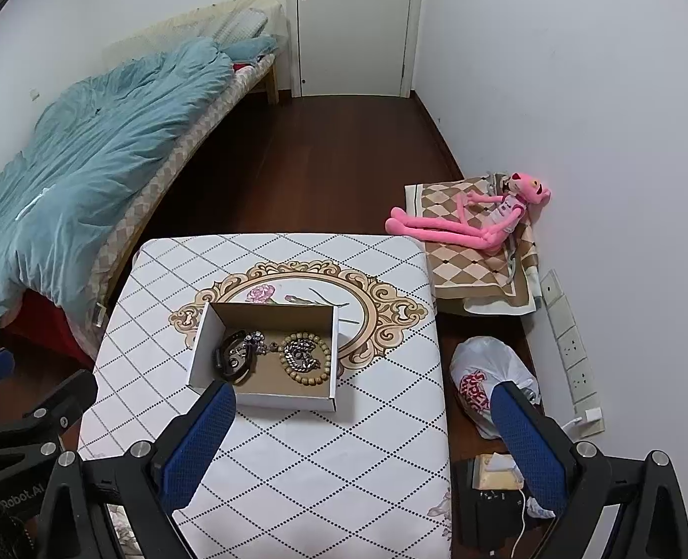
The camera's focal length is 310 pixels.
A string stretched from the pink plush toy @ (487, 240) to the white plastic bag @ (484, 381) would measure 346 millimetres.
A string stretched from the open cardboard box @ (202, 343) to the diamond-pattern cloth @ (314, 455) would measure 201 millimetres.
A string stretched from pixel (283, 123) to pixel (124, 418) would measure 1927 millimetres.
A string stretched from pixel (414, 387) to pixel (249, 545) would measure 308 millimetres.
A string stretched from pixel (238, 173) to pixel (360, 451) would measure 1481 millimetres.
Seen from the camera, the white plastic bag @ (484, 381) lies at a depth of 642 millimetres.
The z-distance from the camera to the open cardboard box @ (202, 343) is 365 millimetres.
